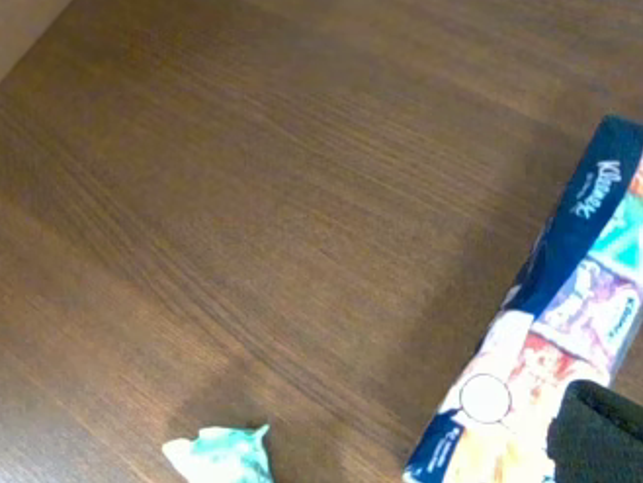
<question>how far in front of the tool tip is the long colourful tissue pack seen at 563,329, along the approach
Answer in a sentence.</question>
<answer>The forward distance from the fingertips along the gripper's pointing direction to the long colourful tissue pack seen at 563,329 is 0.217 m.</answer>
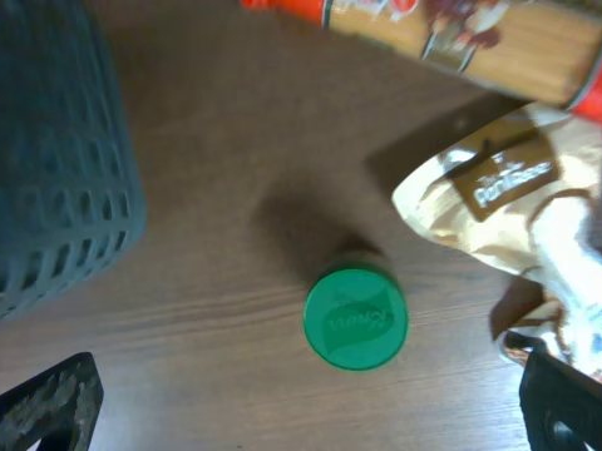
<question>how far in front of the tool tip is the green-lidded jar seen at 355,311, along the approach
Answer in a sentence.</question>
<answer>The forward distance from the fingertips along the gripper's pointing direction to the green-lidded jar seen at 355,311 is 0.134 m.</answer>
